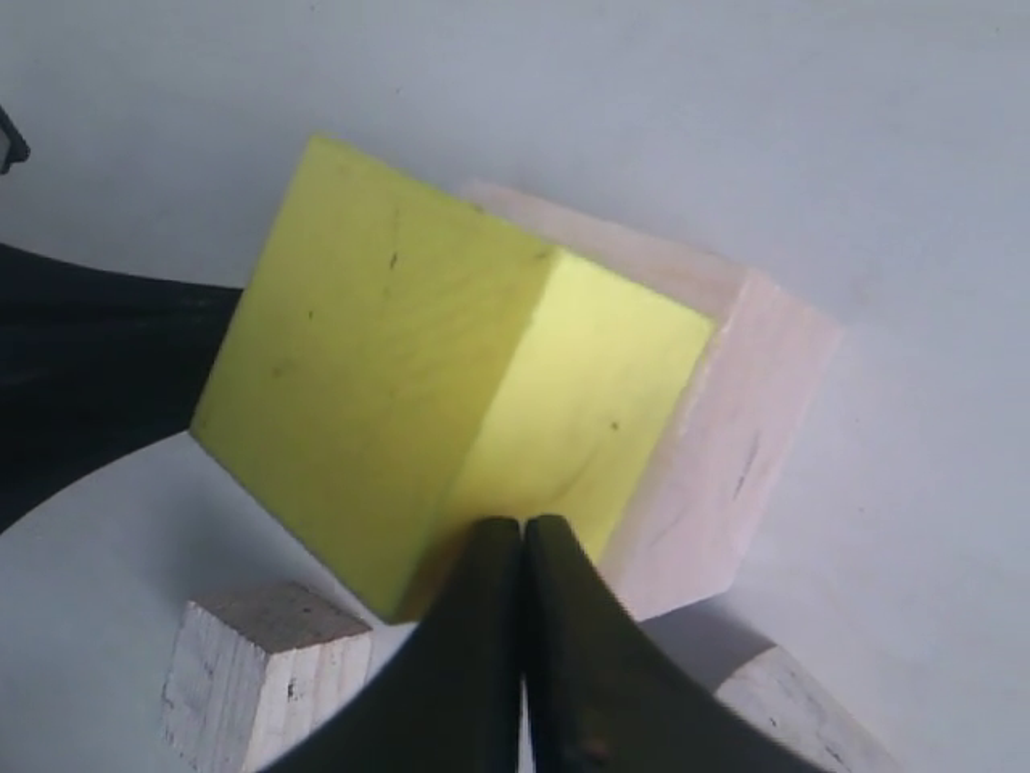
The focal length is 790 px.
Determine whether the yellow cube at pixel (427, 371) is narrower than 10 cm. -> Yes.
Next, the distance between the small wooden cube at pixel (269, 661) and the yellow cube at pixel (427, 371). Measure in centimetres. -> Approximately 18.4 cm.
